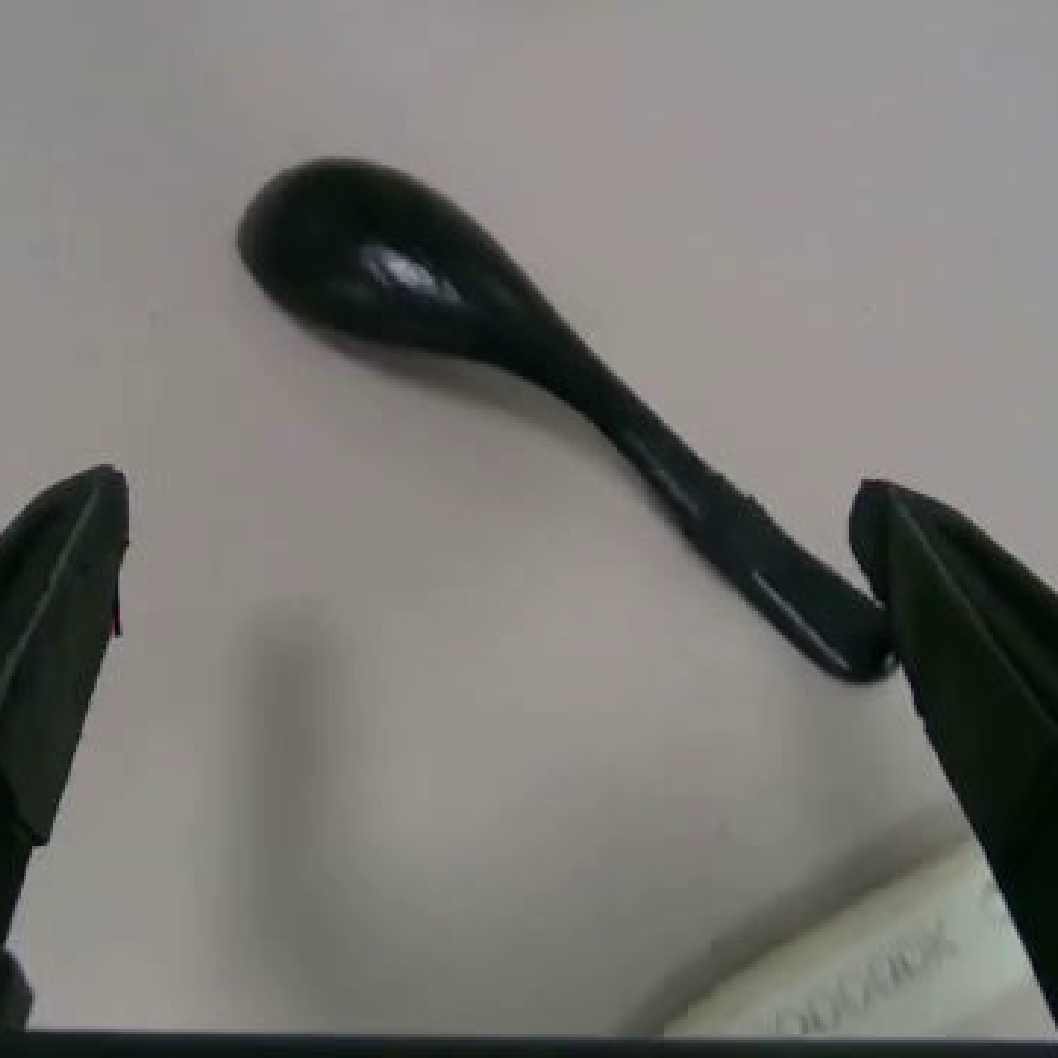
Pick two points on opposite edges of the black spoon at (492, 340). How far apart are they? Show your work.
Actual size ≈ 14.8 cm
Edge pixels: (265, 188), (807, 550)
Size in the image = √((807 − 265)² + (550 − 188)²) = 652 px
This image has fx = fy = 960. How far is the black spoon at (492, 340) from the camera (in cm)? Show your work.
Distance from the camera = focal length × actual size ÷ size in the image = 960 × 14.8 ÷ 652 = 21.8 cm
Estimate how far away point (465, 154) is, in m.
0.25
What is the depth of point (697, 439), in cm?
23.6
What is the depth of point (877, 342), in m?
0.26
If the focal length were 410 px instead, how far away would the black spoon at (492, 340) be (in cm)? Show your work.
Distance from the camera = focal length × actual size ÷ size in the image = 410 × 14.8 ÷ 652 = 9.3 cm
